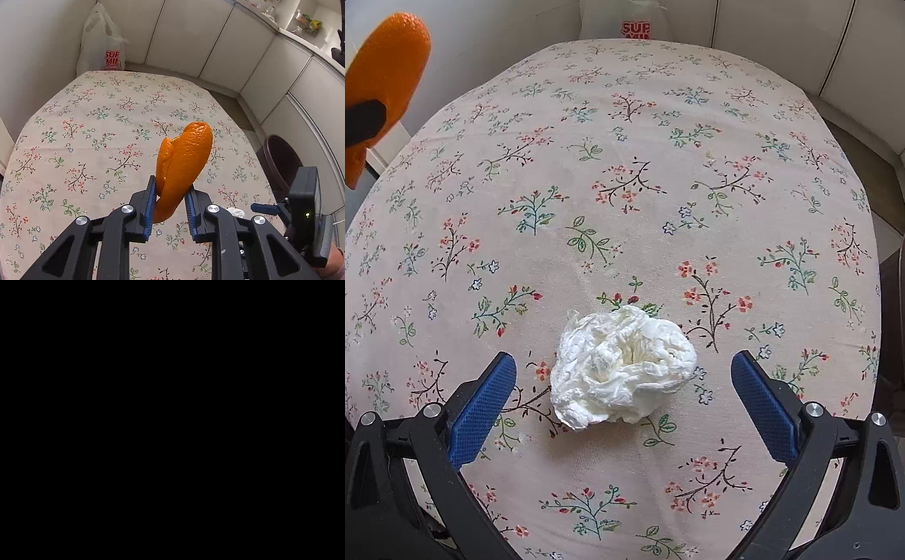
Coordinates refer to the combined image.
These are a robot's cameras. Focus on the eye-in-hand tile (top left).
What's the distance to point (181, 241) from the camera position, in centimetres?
Point (181, 241) sits about 20.1 cm away.

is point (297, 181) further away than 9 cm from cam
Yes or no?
yes

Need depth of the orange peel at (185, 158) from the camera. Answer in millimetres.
It's about 92 mm away.

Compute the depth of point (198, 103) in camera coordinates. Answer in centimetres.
Roughly 47.0 cm.

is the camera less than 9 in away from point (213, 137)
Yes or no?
no

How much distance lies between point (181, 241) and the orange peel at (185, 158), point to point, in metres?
The distance is about 0.185 m.

